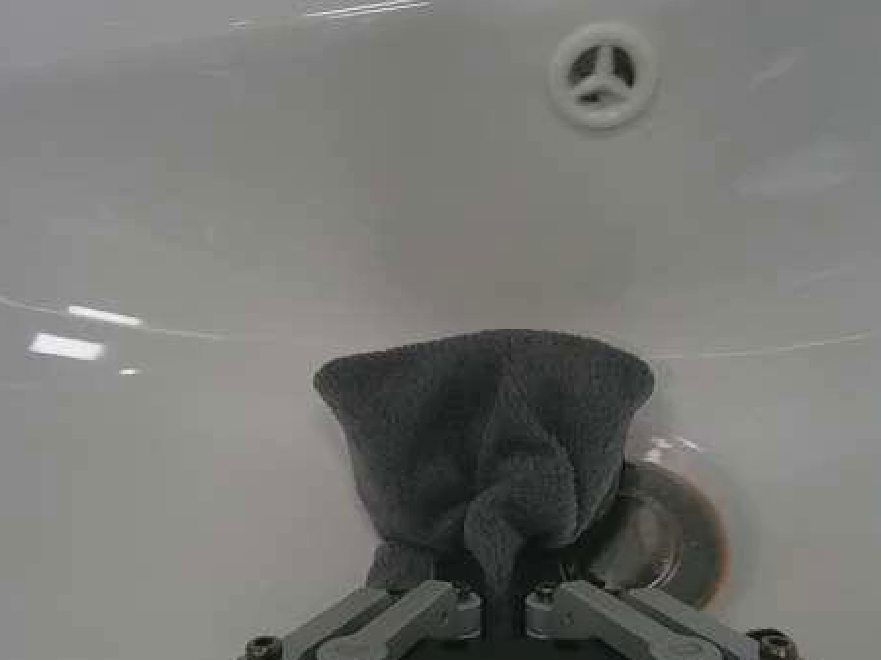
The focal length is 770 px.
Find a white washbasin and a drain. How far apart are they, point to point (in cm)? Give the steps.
White washbasin: pixel (278, 145), depth ~ 22.4 cm
Drain: pixel (605, 63), depth ~ 20.1 cm
Gap in the image plane ~ 9.3 cm
Depth gap = 22.4 - 20.1 = 2.3 cm
Straight-line distance = sqrt(gap in the image plane**2 + depth gap**2) = sqrt(9.3**2 + 2.3**2) = 9.6 cm
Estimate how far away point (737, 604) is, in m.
0.218
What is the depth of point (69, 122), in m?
0.225
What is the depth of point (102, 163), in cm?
23.1
